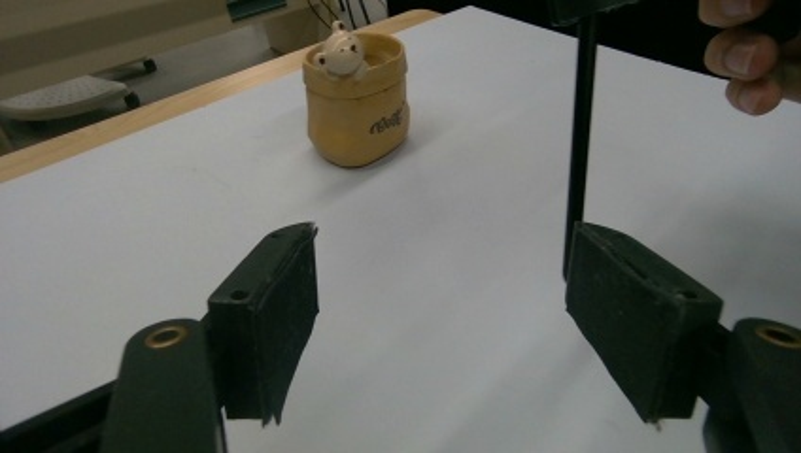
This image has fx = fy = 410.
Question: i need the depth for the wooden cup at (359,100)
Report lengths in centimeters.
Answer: 29.2cm.

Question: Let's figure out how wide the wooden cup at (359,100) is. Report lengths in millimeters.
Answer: 74mm.

